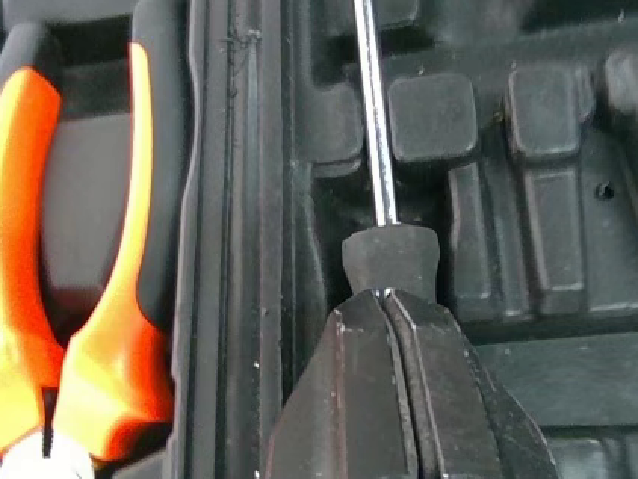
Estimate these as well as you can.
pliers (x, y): (11, 241)
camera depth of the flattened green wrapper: not in this picture
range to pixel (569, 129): 110 millimetres
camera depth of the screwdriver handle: 133 millimetres
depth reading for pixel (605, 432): 100 millimetres
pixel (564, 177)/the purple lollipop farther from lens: no purple lollipop visible
